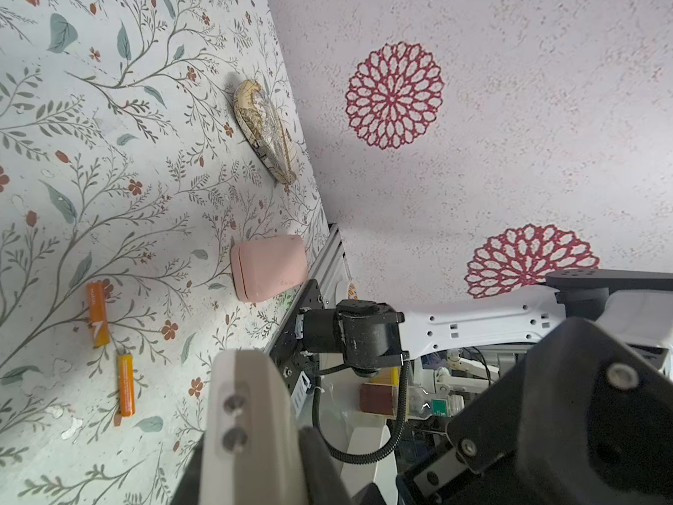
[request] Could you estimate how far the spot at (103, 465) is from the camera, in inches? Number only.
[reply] 8.0
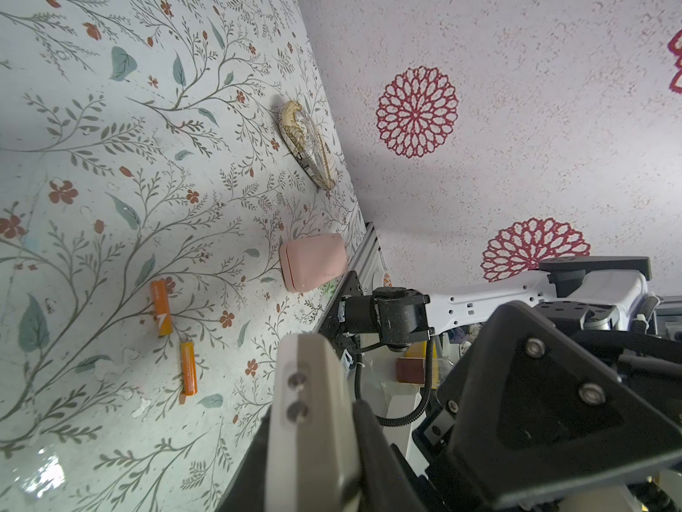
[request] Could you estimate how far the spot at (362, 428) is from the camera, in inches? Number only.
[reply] 3.0
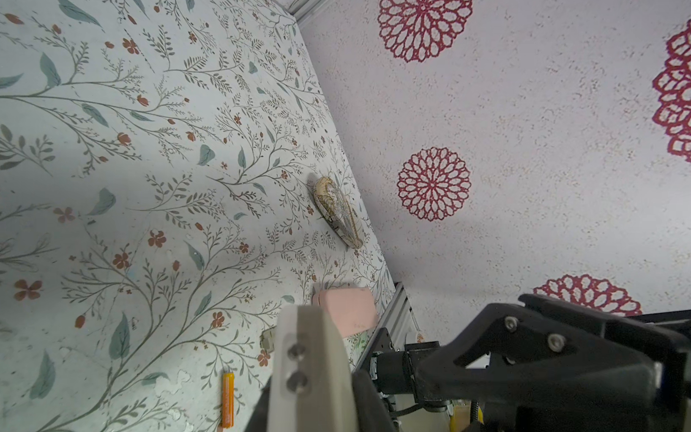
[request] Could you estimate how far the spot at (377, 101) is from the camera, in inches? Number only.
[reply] 29.5
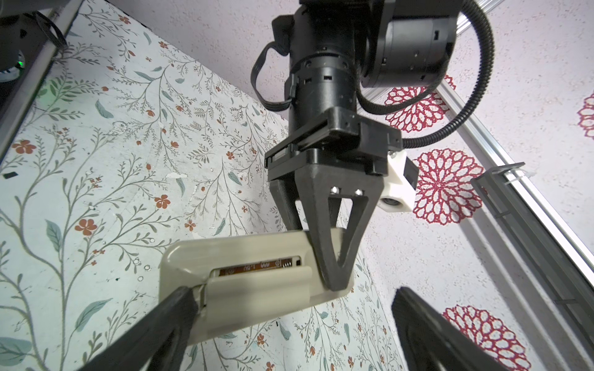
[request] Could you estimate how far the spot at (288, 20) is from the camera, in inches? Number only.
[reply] 7.3
